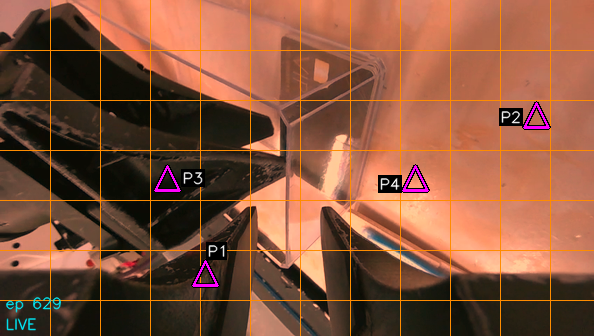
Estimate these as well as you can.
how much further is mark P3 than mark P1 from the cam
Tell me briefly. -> Close to 7.4 centimetres.
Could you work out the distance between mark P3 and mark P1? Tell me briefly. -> Around 8.7 centimetres, point to point.
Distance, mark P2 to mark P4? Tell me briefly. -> About 5.7 centimetres apart.
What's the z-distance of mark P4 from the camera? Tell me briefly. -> Mark P4 sits about 14.9 centimetres away.
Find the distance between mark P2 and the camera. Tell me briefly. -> 10.1 centimetres.
